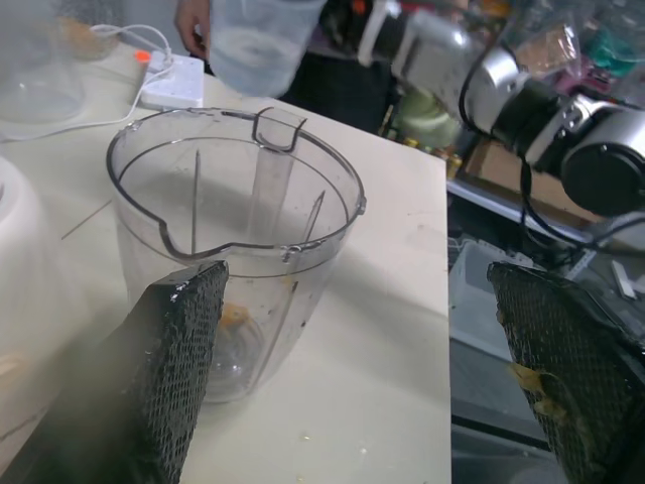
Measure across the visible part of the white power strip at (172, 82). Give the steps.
Real span ≈ 8.5 cm
Edge pixels: (144, 78), (202, 87)
Span in pixels = √((202 - 144)² + (87 - 78)²) = 59 px
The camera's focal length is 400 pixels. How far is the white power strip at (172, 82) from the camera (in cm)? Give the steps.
Depth = focal length · real span / span in pixels = 400 · 8.5 / 59 = 57.6 cm
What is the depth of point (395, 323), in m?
0.394
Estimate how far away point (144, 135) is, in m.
0.210
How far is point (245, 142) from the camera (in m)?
0.262
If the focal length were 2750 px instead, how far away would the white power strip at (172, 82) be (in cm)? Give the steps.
Depth = focal length · real span / span in pixels = 2750 · 8.5 / 59 = 396.2 cm
